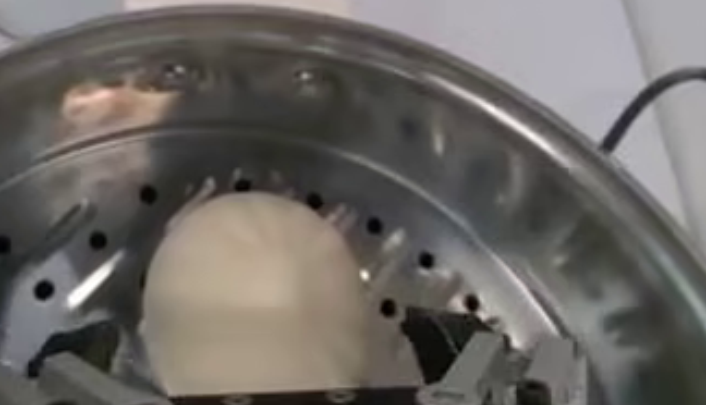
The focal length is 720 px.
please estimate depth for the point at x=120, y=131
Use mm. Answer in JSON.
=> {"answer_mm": 240}
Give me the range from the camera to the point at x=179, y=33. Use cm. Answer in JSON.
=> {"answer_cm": 20.1}
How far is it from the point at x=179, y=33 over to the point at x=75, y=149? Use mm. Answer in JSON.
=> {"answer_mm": 71}
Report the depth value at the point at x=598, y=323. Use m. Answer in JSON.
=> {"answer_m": 0.246}
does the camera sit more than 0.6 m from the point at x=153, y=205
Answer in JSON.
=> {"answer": false}
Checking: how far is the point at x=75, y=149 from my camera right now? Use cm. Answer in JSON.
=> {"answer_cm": 24.3}
